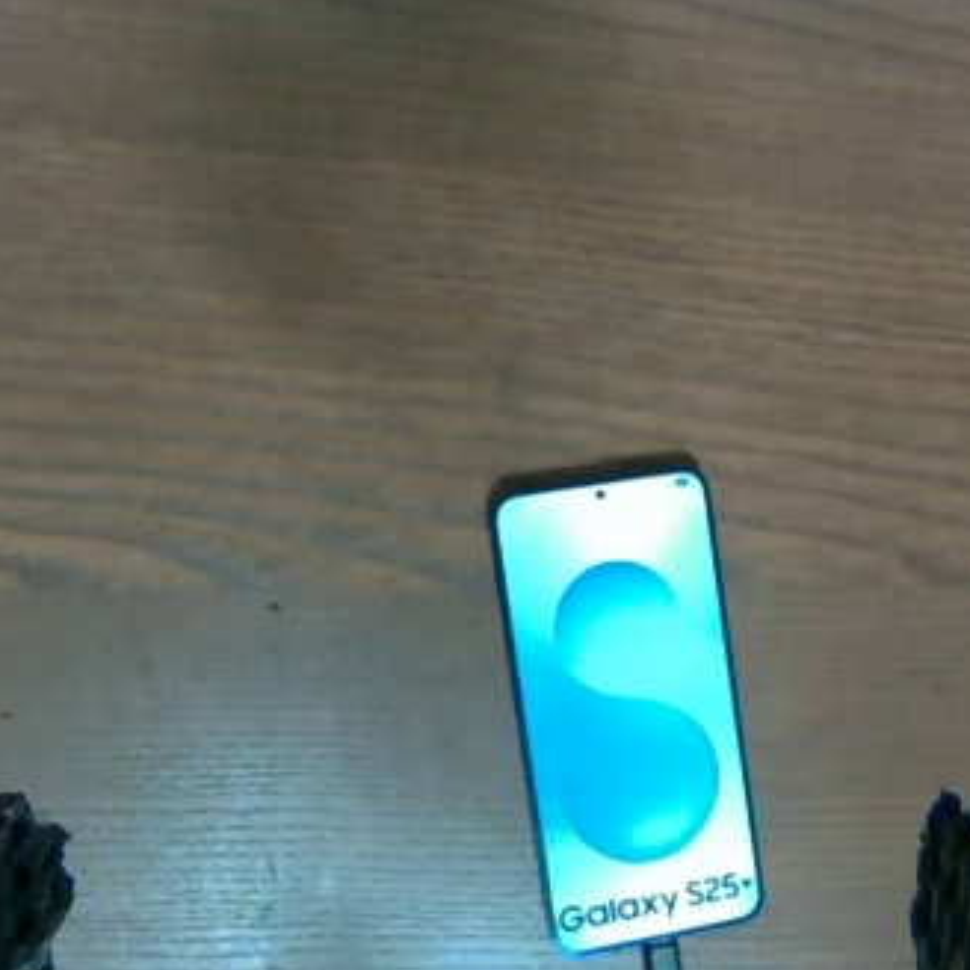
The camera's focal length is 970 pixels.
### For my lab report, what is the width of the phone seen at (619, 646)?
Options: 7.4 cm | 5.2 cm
7.4 cm

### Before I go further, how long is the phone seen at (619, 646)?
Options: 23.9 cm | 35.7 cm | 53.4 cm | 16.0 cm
16.0 cm

